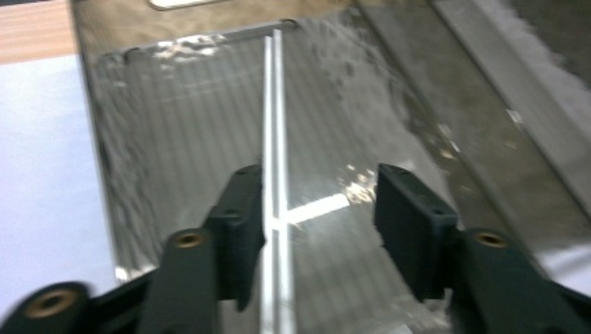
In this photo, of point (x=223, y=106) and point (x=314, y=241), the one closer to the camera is point (x=314, y=241).
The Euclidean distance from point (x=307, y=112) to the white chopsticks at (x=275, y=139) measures 4 cm.
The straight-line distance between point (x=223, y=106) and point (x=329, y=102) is 8 cm.
